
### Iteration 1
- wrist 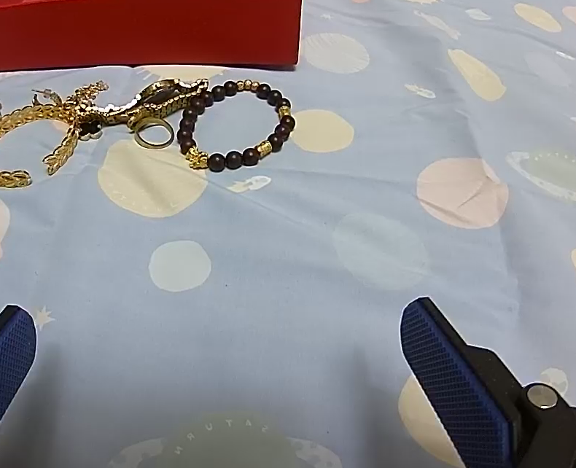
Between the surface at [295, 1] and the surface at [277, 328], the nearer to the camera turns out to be the surface at [277, 328].
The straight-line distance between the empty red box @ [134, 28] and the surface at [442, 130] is 7.3 inches.

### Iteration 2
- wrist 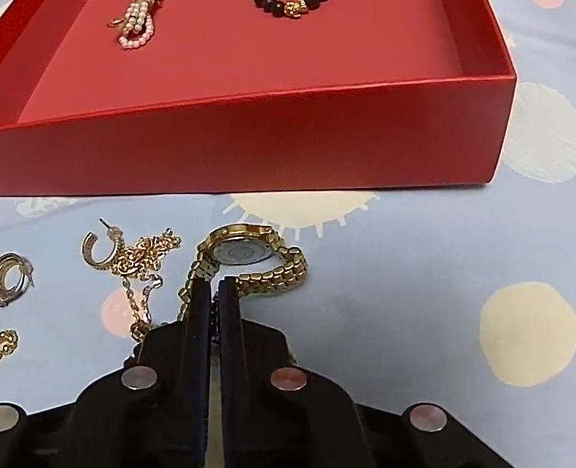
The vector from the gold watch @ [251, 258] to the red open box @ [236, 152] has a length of 1.4 inches.
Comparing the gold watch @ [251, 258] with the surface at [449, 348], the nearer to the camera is the surface at [449, 348].

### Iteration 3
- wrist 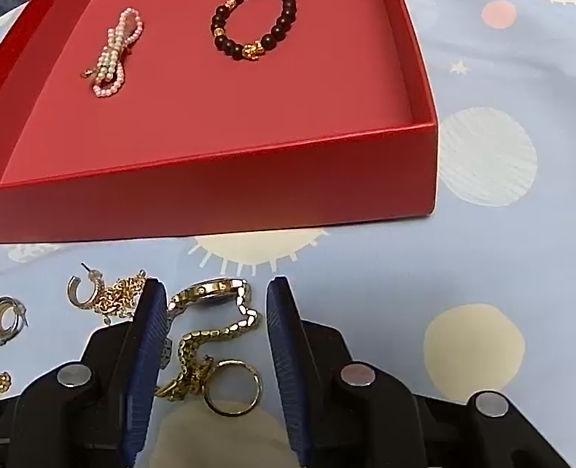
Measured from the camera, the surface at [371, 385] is 3.2 inches away.
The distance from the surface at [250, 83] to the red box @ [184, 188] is 3.7 inches.
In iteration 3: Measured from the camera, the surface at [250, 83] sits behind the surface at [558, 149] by 2.2 inches.

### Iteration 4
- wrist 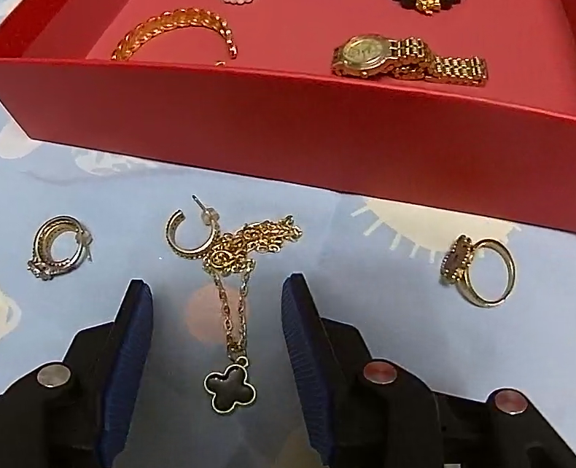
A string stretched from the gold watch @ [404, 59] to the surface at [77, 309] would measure 5.7 inches.
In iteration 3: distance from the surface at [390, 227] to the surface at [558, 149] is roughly 3.2 inches
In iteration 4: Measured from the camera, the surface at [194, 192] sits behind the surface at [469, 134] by 1.8 inches.
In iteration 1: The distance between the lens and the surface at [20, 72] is 9.5 inches.
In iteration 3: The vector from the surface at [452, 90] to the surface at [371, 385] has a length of 6.0 inches.
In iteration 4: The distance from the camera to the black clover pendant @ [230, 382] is 4.7 inches.
